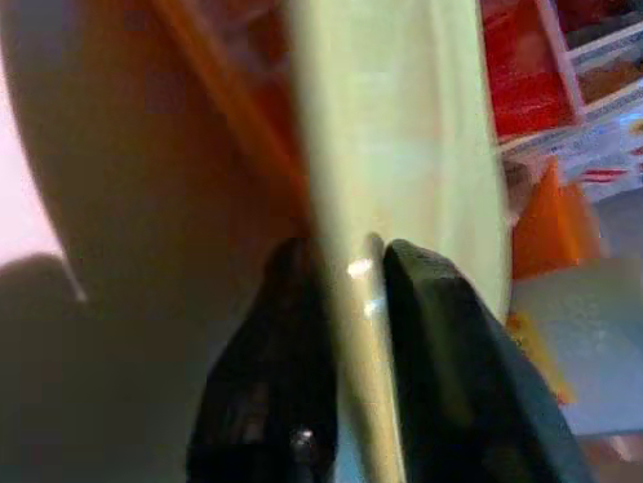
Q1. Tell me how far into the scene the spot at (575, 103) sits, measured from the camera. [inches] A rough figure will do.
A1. 11 inches

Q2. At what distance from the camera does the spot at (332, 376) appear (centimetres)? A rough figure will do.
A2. 7 centimetres

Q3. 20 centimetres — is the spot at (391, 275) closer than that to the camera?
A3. Yep

